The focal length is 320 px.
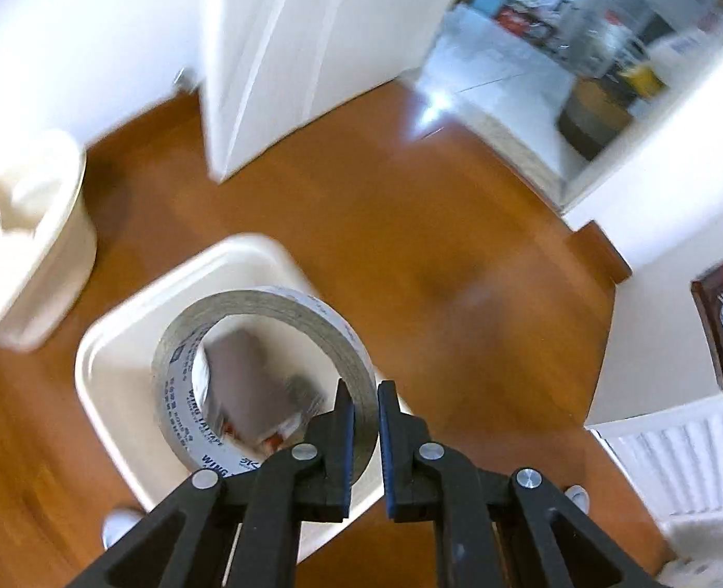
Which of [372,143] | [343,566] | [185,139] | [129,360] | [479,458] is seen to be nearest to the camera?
[129,360]

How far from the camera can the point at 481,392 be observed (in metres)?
0.57

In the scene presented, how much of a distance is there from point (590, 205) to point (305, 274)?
87.0cm

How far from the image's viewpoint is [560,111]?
1152 mm

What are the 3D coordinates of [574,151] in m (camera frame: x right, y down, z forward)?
(1.063, -0.727, 1.240)

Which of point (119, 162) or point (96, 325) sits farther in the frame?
point (119, 162)

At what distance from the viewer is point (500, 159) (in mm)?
929

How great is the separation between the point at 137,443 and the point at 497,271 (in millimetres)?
739

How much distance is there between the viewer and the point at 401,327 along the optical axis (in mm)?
575

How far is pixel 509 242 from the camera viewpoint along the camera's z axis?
2.517ft

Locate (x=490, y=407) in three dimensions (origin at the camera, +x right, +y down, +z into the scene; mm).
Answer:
(253, 220, 566)

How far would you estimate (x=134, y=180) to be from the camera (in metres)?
0.53

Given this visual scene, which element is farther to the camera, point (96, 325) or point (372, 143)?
point (372, 143)

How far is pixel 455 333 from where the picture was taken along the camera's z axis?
0.61 meters

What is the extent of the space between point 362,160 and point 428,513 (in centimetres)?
75.0

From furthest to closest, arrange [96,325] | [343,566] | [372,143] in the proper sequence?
1. [372,143]
2. [343,566]
3. [96,325]

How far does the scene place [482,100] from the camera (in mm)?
1102

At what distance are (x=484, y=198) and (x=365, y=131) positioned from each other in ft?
1.19

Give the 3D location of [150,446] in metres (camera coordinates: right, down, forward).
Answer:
(-0.181, 0.128, 0.209)

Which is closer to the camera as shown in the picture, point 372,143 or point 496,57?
point 372,143

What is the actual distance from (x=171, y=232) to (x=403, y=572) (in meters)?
0.74

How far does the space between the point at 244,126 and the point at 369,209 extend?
1.030 ft

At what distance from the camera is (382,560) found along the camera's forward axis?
397 mm
